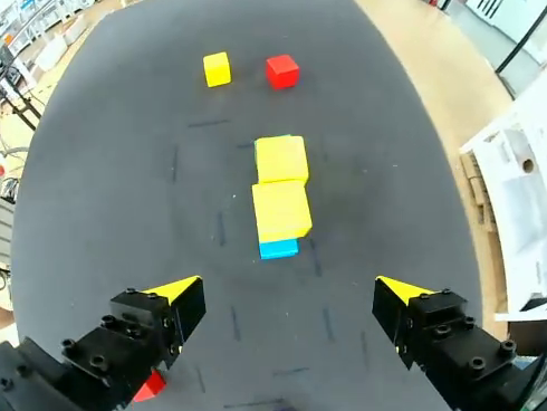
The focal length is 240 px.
Any idea how wide the block located at x=281, y=160 is? Answer in a sentence.
Answer:
Side to side, the width of the block located at x=281, y=160 is about 0.032 meters.
How far into the scene is the yellow cube located at x=281, y=208, counting from the camera? Answer in a sentence.
Answer:
Seen from the camera, the yellow cube located at x=281, y=208 lies at a depth of 0.135 meters.
